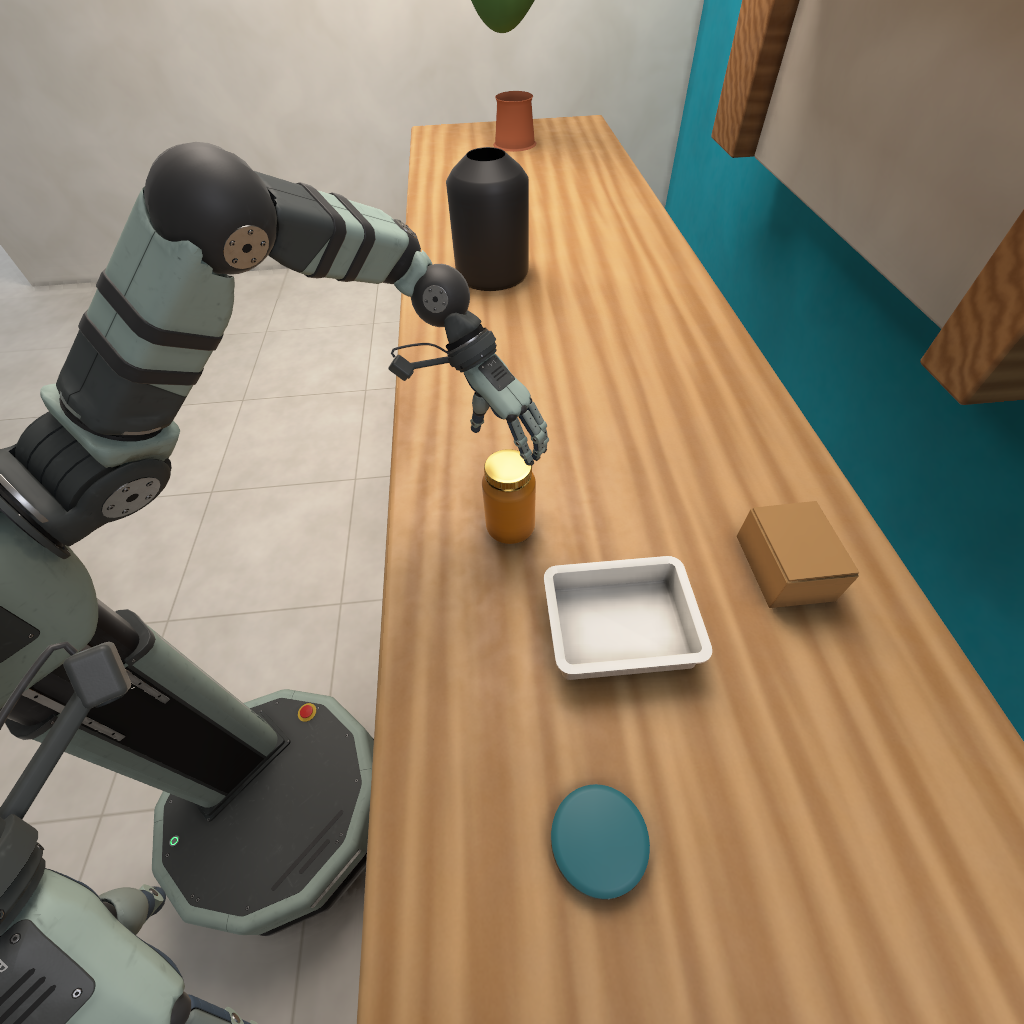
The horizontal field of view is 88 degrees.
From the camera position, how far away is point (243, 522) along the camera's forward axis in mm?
2108

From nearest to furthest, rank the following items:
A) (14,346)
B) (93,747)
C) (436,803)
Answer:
(436,803) < (93,747) < (14,346)

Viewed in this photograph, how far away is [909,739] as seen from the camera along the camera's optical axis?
642 mm

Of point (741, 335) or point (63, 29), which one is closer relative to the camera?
point (741, 335)

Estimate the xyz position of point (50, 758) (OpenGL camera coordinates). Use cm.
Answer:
(-20.0, -10.7, -22.8)

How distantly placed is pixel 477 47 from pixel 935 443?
2811 mm

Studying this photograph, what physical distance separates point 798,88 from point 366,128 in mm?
2245

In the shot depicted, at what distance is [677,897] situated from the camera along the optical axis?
551 millimetres

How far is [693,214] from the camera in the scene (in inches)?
116.35

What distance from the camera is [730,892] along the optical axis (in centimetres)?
55.3

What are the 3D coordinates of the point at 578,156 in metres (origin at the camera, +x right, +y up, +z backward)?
(0.239, 1.280, -1.896)

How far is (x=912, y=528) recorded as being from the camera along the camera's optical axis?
162.7 centimetres

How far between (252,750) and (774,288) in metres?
2.50

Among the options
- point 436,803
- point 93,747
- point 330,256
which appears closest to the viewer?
point 330,256

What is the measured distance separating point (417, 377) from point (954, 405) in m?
1.45

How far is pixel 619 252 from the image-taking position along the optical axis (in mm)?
1436

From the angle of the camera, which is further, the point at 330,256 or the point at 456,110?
the point at 456,110

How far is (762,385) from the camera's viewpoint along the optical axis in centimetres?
106.9

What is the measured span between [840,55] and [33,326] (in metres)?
4.01

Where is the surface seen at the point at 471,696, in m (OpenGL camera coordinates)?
(-0.053, -0.241, -0.688)

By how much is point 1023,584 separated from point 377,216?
1.67 metres

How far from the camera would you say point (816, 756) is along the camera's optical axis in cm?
63.3

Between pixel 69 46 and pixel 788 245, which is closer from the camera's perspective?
pixel 788 245
